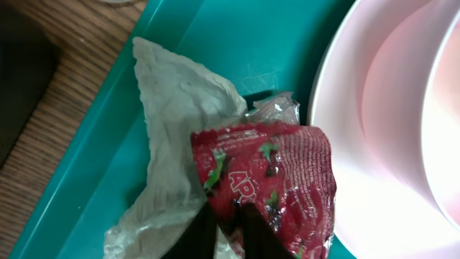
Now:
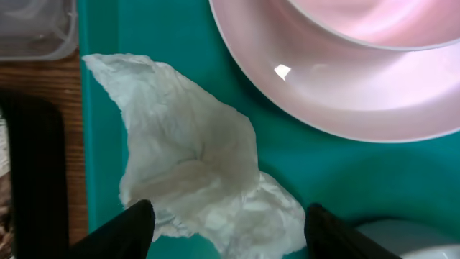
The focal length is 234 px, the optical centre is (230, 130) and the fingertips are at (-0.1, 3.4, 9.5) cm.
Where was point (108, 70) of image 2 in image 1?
[156, 66]
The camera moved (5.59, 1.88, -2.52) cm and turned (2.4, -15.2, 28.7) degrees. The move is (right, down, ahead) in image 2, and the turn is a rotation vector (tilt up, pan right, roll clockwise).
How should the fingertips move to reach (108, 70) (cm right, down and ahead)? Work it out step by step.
Match in image 1: (156, 66)
Lens distortion: small
Without the rotation = (156, 66) rotated by (-2.4, 15.2, -28.7) degrees = (201, 105)
Parallax in x = 201 - 108 = 93 px
Pixels from centre = 201 - 230 = -29 px
Depth = (focal length × move right - pixels from centre × move ahead) / parallax = (234 × 5.59 - (-29) × (-2.52)) / 93 = (1308.06 - 73.08) / 93 = 1234.98 / 93 = 13.3 cm
Right of the camera = (x - centre x) × depth / focal length = (108 - 230) × 13.3 / 234 = -6.9 cm
Down from the camera = (y - centre y) × depth / focal length = (70 - 130) × 13.3 / 234 = -3.4 cm
Offset = (right, down, depth) - fingertips = (-6.9, -3.4, 13.3) - (-0.1, 3.4, 9.5) = (-6.8, -6.8, 3.8) cm
If I closed now, would that point be between the fingertips? no
